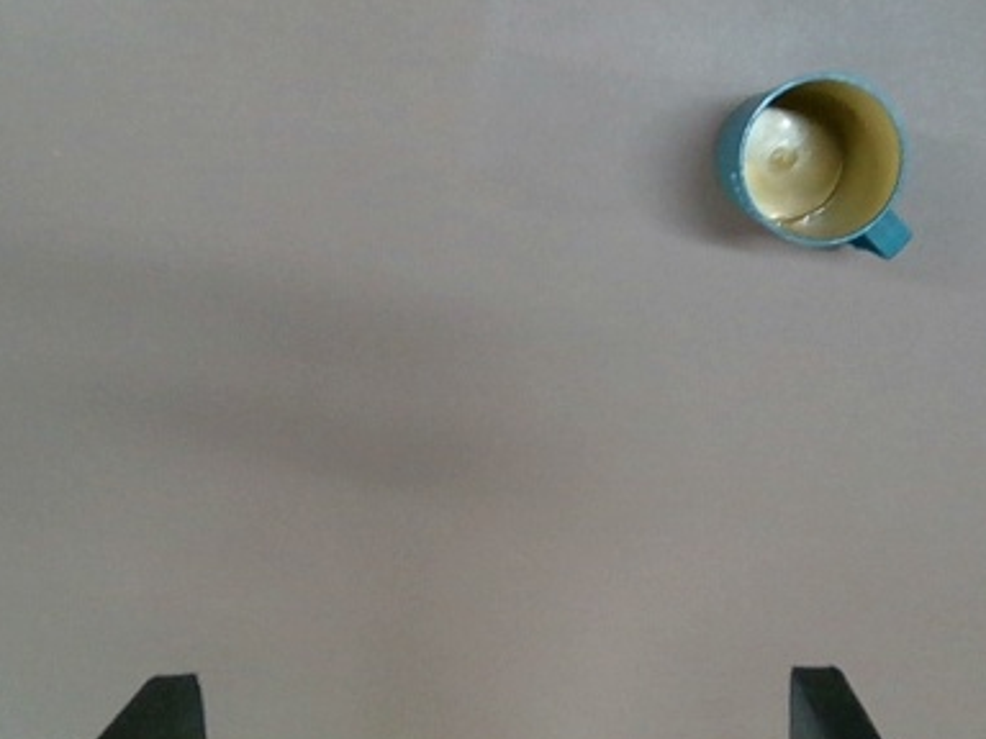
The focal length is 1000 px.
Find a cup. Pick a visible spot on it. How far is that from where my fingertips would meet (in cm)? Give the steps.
Where the fingertips would meet: at (498, 689), depth ≈ 16.4 cm
Cup: at (810, 155), depth ≈ 57.0 cm
Ahead = object depth - fingertip depth = 57.0 - 16.4 = 40.6 cm
Right of the fingertips ≈ 15.2 cm
Down from the fingertips ≈ -15.9 cm
Total distance = sqrt(ahead^2 + right^2 + down^2) = sqrt(40.6^2 + 15.2^2 + (-15.9)^2) = 46.2 cm
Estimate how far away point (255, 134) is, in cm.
57.2
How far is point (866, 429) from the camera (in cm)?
59.7
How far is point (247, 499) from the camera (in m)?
0.61
